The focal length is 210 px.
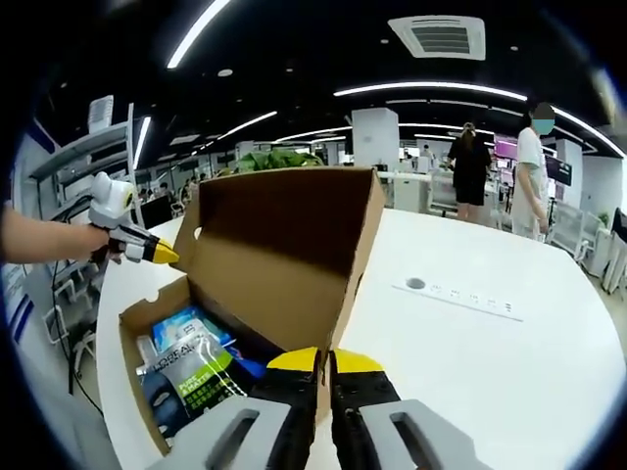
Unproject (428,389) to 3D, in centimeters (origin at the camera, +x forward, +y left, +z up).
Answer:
(18.7, -12.8, -16.7)

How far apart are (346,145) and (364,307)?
581.5 centimetres

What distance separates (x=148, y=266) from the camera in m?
0.548

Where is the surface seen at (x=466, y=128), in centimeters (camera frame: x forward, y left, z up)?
(177.4, -178.8, 153.7)

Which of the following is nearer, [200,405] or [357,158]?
[200,405]

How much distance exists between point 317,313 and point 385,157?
18.186 feet

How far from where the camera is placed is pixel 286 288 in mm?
191

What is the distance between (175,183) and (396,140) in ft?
20.772

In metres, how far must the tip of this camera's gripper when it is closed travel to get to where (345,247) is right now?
0.074

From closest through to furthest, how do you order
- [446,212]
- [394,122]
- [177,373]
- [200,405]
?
1. [200,405]
2. [177,373]
3. [446,212]
4. [394,122]

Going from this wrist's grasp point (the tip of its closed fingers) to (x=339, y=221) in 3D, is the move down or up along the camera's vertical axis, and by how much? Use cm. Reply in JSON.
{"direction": "up", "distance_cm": 8.1}

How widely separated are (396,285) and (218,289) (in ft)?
1.061

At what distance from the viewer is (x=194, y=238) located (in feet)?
0.972

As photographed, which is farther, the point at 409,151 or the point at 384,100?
the point at 409,151

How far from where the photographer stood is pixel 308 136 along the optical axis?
17.399 feet

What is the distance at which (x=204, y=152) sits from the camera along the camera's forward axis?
16.176 ft

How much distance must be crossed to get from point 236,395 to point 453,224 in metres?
0.889

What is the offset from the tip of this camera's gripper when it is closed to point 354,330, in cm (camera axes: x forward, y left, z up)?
(17.2, -3.6, -6.5)

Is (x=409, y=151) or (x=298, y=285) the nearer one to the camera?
(x=298, y=285)

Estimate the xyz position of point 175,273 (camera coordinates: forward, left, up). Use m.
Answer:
(0.493, 0.431, -0.064)

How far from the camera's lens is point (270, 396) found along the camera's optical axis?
0.204ft

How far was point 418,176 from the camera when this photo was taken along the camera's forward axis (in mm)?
2793

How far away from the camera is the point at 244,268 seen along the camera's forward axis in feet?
0.745

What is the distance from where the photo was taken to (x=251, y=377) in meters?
0.159

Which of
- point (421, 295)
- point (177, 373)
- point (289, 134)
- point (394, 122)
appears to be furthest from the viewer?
point (289, 134)

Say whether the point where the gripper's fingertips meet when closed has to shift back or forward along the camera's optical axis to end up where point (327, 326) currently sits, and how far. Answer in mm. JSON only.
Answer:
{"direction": "forward", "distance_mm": 33}

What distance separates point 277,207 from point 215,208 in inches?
5.78
